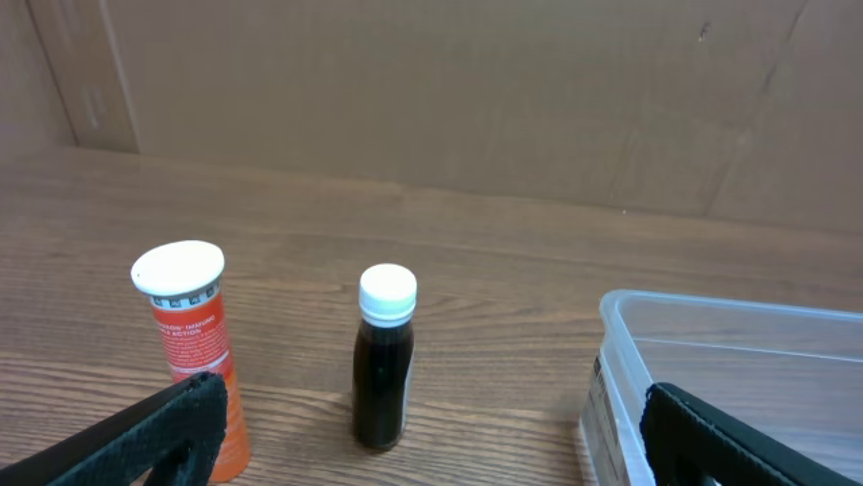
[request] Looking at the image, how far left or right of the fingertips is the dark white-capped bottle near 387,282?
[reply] Estimate: 2.3 centimeters to the left.
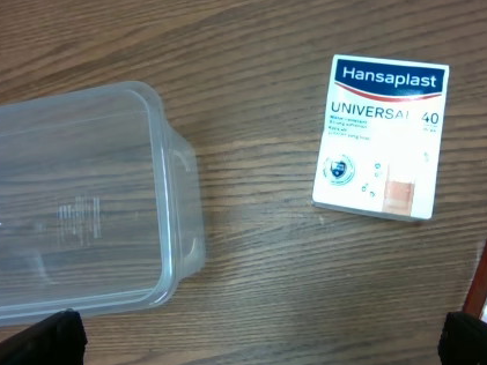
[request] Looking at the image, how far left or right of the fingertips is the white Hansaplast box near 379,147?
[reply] Estimate: 8.3 centimeters to the right.
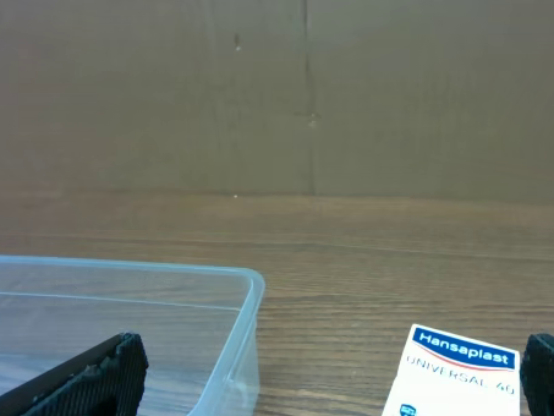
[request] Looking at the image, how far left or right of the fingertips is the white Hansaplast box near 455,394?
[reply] Estimate: 8.3 centimeters to the right.
